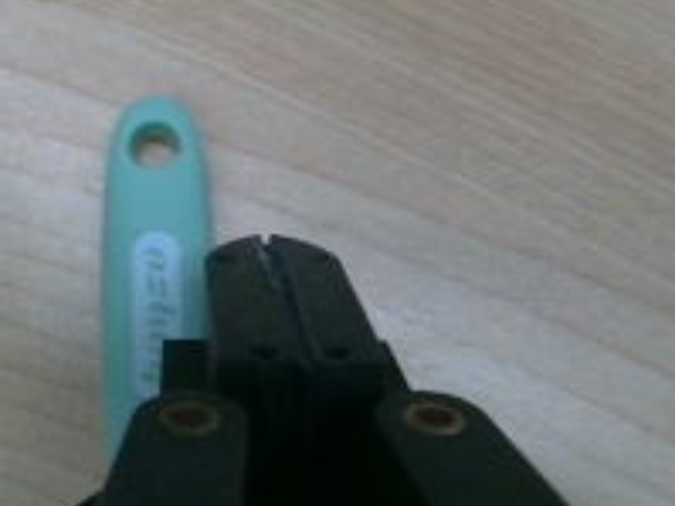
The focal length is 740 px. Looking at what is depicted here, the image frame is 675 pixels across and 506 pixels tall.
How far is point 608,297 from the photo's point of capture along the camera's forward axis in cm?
12.5

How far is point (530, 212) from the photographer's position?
0.411 ft

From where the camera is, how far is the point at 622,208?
128 mm

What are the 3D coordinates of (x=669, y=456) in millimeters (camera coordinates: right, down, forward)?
(49, 31, 122)

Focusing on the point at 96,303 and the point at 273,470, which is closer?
the point at 273,470

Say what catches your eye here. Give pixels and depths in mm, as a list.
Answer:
- handle (154, 229): 106 mm

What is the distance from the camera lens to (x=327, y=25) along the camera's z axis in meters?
0.13

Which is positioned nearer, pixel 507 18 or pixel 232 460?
pixel 232 460

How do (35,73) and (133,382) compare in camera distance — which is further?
(35,73)

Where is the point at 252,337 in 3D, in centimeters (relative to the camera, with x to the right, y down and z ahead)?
(-0.9, 0.9, 7.7)

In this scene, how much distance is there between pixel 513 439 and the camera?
4.66 inches

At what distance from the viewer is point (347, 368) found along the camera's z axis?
75 millimetres

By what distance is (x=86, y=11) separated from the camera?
11.9cm

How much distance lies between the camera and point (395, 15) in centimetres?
12.8

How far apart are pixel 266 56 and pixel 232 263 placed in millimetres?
47

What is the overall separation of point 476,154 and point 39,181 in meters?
0.07

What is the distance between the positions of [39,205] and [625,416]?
0.10m

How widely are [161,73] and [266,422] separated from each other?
68 mm
